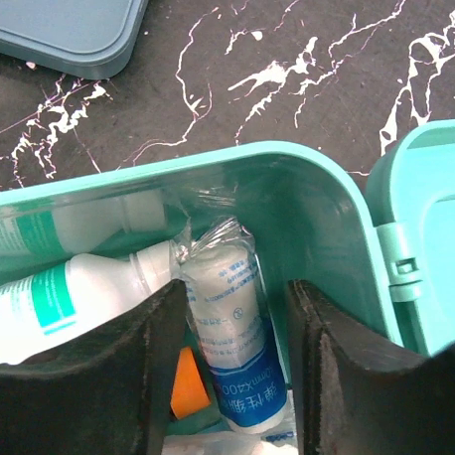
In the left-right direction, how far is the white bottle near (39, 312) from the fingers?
left by 7.7 cm

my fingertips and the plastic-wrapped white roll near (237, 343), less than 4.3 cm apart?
yes

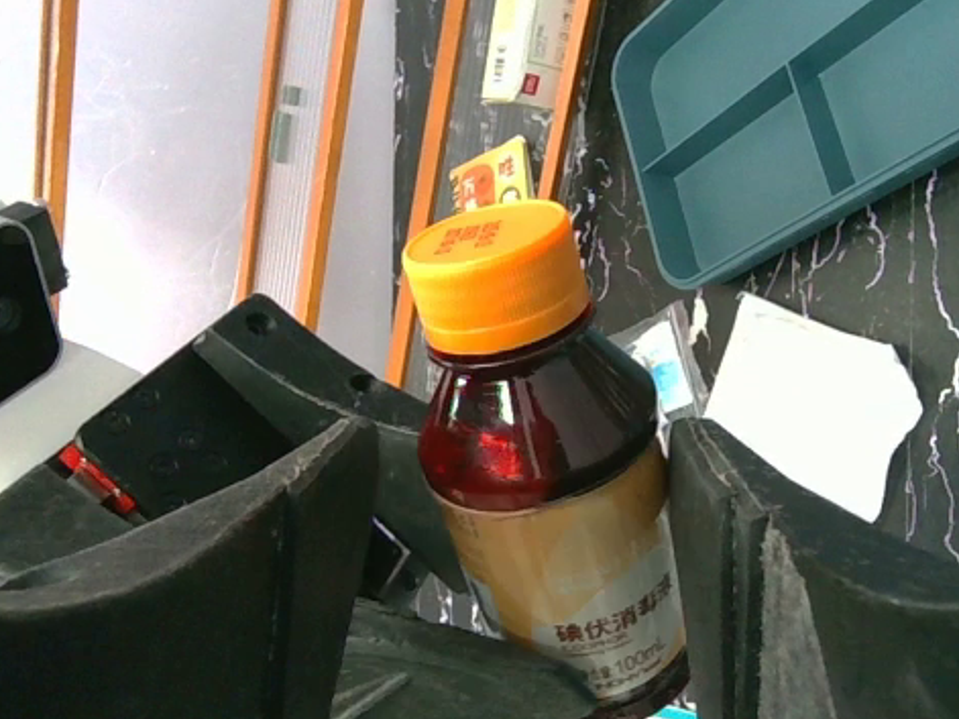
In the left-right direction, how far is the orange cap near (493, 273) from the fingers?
left by 0.3 cm

